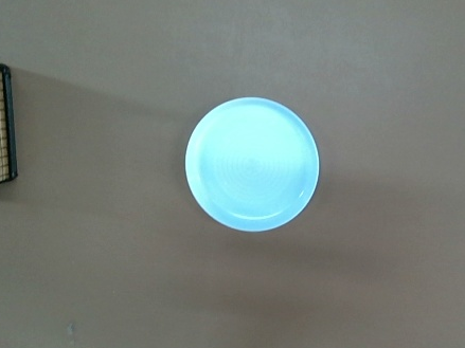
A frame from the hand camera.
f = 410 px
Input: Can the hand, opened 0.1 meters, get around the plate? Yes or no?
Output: no
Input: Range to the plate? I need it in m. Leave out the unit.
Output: 0.581
